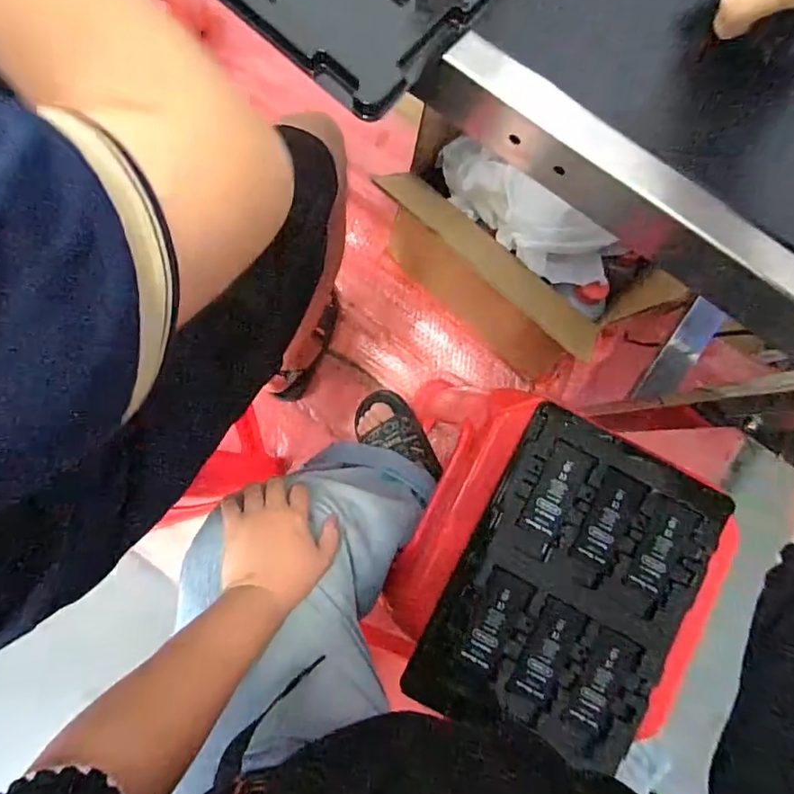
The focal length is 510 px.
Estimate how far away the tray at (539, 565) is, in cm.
53.6
